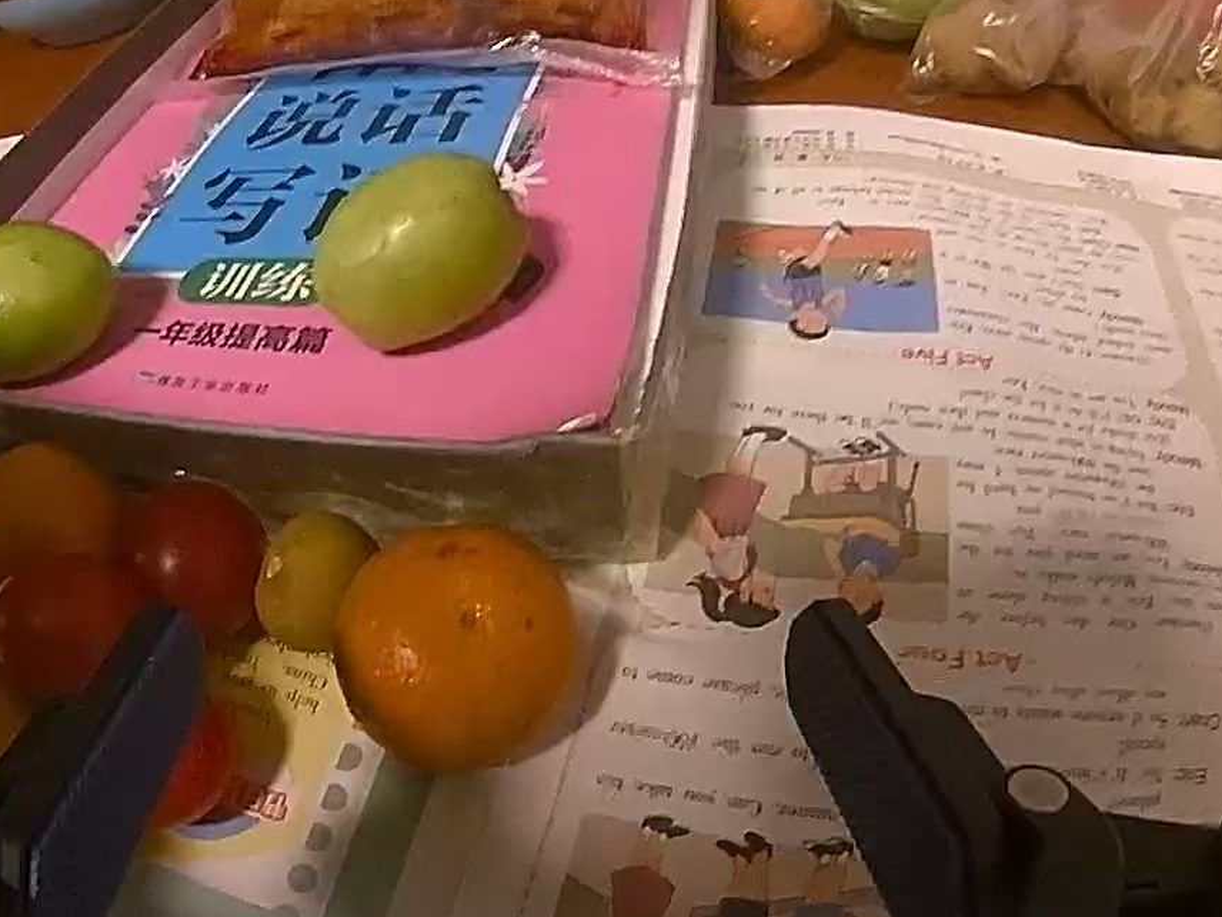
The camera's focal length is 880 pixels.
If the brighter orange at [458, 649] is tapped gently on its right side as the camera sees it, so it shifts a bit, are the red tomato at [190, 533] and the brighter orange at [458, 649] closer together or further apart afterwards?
closer together
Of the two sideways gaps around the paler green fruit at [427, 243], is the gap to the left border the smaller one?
yes
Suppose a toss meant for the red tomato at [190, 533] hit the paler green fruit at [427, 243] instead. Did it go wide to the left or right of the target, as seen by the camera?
right
